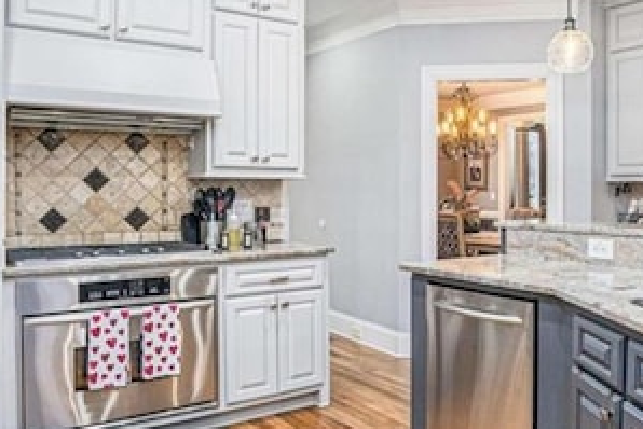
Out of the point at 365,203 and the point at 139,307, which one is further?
the point at 365,203

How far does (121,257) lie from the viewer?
3381 mm

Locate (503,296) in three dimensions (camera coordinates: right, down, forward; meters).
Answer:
(0.72, 0.32, 2.38)

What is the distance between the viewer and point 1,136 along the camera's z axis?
2.97m

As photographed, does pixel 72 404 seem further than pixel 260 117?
No

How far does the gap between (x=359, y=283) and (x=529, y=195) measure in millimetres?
3810

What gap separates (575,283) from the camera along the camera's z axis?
2.24 m

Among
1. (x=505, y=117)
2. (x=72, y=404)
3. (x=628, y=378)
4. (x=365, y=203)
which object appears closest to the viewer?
(x=628, y=378)

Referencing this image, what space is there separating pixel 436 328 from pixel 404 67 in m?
2.70

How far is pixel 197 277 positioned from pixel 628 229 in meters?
2.14

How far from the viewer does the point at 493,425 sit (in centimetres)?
246

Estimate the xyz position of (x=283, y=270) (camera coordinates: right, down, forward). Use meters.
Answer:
(-0.18, 0.31, 3.65)

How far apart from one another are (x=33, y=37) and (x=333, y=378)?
270 centimetres

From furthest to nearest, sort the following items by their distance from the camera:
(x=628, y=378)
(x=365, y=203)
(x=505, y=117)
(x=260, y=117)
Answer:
(x=505, y=117) > (x=365, y=203) > (x=260, y=117) > (x=628, y=378)

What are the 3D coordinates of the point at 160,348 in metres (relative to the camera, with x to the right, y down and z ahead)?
(-0.75, 0.65, 3.29)

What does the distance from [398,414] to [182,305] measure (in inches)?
53.7

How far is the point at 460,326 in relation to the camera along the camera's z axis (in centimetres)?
258

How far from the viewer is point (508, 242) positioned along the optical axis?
332cm

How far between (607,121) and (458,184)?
14.6ft

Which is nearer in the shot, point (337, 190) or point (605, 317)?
point (605, 317)

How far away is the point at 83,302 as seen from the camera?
124 inches

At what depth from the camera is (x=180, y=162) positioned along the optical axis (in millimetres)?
4034

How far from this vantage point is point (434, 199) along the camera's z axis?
190 inches
